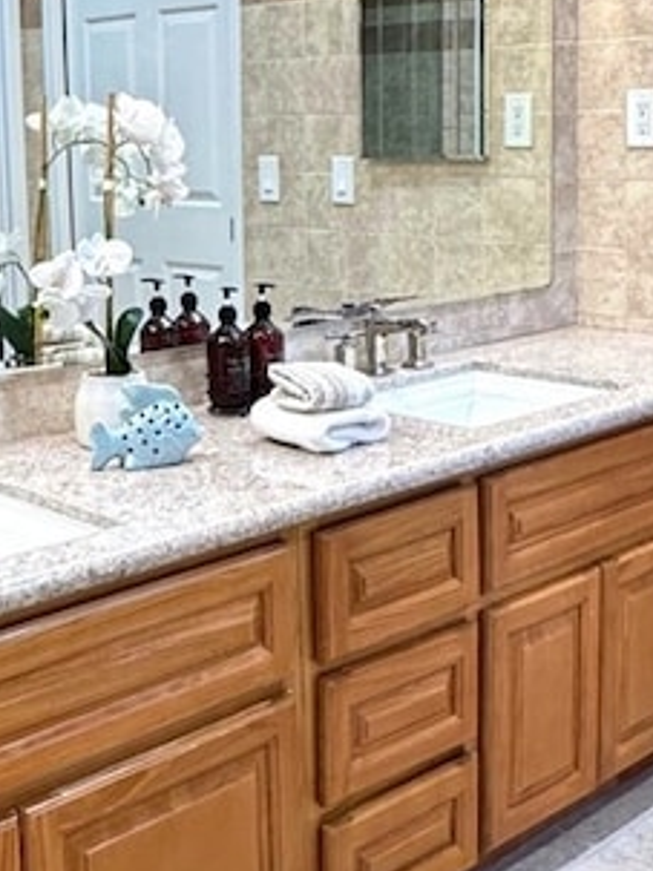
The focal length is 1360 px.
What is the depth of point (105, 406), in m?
2.111
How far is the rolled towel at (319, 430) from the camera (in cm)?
215.6
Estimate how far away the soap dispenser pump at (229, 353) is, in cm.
242.0
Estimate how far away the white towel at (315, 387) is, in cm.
217.4
